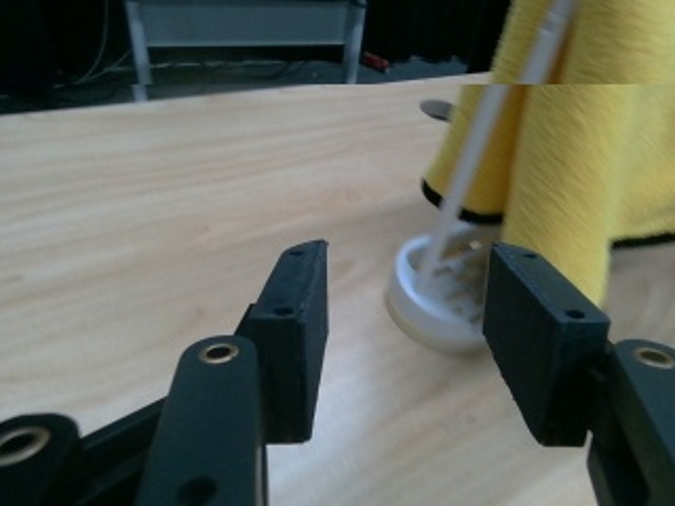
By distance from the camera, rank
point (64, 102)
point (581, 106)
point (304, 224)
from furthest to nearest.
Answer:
point (64, 102), point (304, 224), point (581, 106)

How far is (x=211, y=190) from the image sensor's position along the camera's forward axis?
31.3 cm

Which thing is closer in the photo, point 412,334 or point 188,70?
point 412,334

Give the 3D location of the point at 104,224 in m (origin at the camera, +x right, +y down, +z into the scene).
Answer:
(-0.137, -0.017, 0.276)

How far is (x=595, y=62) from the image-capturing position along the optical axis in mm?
164

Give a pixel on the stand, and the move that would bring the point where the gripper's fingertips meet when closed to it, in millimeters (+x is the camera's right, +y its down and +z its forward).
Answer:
(437, 302), offset (38, 20, 133)

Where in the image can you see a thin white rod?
[486, 127]

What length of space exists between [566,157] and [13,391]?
249mm

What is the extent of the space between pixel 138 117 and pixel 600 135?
1.086ft

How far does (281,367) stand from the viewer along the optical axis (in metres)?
0.076

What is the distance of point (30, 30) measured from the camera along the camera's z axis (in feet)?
3.892

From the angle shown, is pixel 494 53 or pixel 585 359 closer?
pixel 585 359

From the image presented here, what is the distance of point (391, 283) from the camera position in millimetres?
254

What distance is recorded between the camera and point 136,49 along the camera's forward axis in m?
1.378

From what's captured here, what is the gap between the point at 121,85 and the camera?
1.666 meters

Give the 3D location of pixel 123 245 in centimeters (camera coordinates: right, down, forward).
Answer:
(-12.2, -0.4, 26.6)

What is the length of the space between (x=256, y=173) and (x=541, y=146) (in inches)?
8.19

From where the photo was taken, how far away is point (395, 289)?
0.245 metres

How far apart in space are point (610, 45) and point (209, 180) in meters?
0.248
